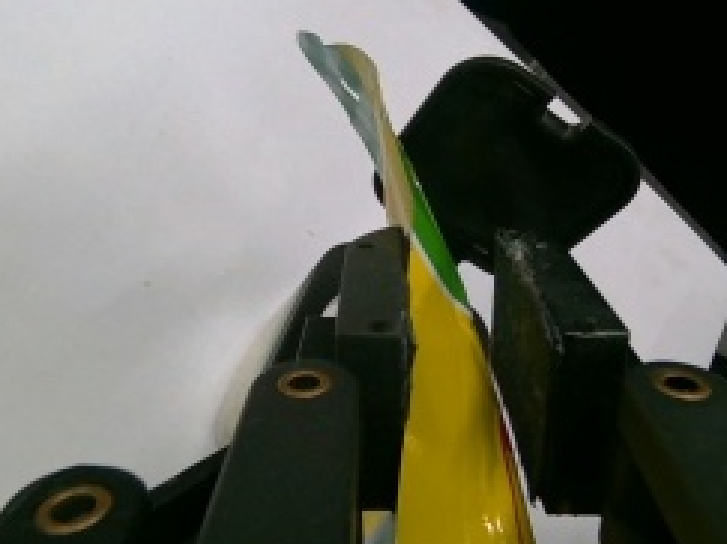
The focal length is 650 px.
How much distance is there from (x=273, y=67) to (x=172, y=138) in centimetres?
7.9

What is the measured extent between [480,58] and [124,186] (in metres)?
0.179

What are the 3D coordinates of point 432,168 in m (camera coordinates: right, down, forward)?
(0.023, -0.035, 0.219)

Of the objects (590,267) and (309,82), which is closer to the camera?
(309,82)

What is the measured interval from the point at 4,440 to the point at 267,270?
0.128 m

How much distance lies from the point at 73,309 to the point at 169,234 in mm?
53

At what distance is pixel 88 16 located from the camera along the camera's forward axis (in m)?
0.326

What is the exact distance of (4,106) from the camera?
0.290 m

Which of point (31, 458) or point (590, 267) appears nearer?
point (31, 458)

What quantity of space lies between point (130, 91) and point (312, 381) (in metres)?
0.285

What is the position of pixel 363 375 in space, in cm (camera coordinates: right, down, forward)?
(0.0, 1.3, 8.0)

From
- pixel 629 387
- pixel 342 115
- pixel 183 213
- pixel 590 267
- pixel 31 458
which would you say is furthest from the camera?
pixel 590 267

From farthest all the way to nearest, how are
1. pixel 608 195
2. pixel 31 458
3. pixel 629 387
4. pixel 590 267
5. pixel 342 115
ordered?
pixel 590 267 → pixel 342 115 → pixel 31 458 → pixel 608 195 → pixel 629 387

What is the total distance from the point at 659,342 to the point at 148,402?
306mm

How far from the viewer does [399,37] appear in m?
0.417

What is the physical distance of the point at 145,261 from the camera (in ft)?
0.944

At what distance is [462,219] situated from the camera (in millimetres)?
226

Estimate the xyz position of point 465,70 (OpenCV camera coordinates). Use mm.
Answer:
(31, -61, 194)

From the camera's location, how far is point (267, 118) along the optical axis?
0.348 m

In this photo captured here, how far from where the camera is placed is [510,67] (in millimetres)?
191

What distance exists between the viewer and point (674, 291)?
0.428 m

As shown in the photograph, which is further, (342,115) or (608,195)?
(342,115)

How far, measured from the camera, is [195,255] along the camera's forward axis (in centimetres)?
29.8
